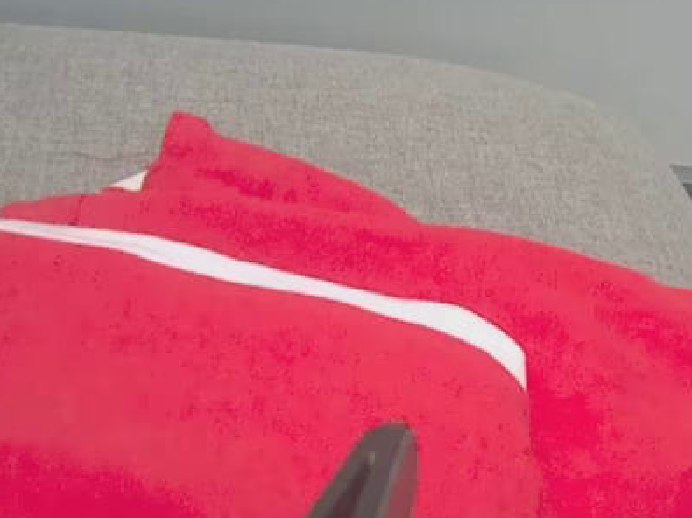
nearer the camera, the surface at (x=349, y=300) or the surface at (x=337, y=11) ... The surface at (x=349, y=300).
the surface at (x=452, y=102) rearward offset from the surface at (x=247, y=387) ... 129mm.
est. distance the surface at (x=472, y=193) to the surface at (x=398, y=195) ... 23mm.
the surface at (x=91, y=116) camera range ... 277mm.
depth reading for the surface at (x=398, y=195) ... 266mm.
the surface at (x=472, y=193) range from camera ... 269mm.
